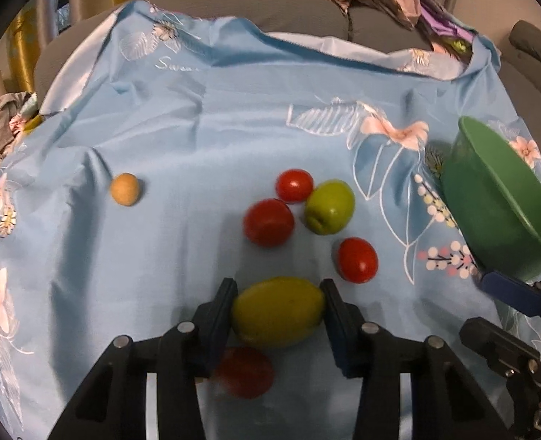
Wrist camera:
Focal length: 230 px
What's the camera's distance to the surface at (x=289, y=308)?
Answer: 3.5 inches
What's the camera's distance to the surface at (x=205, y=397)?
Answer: 3.6 inches
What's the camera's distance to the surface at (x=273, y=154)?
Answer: 7.8 inches
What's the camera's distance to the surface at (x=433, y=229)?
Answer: 5.4 inches
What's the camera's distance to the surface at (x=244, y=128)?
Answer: 7.5 inches
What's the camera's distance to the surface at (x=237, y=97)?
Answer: 10.0 inches
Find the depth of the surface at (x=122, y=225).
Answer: 5.8 inches
